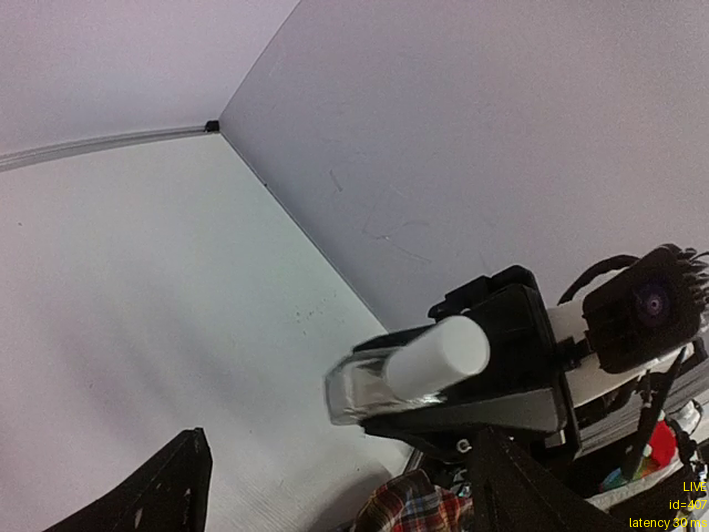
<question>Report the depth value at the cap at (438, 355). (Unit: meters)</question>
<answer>around 0.084 m</answer>
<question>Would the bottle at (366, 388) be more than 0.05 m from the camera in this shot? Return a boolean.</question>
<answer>true</answer>
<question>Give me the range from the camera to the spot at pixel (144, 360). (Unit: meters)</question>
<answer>around 0.384 m</answer>
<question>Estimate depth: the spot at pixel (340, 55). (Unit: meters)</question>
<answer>around 0.615 m</answer>
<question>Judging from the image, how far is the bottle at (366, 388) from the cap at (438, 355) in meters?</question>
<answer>around 0.034 m</answer>
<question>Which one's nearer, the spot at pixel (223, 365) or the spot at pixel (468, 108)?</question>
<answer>the spot at pixel (223, 365)</answer>
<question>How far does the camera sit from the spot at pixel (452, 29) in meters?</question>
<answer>around 0.518 m</answer>
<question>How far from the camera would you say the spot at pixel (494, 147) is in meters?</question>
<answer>around 0.556 m</answer>
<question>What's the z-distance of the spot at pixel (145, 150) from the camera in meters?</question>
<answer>around 0.574 m</answer>
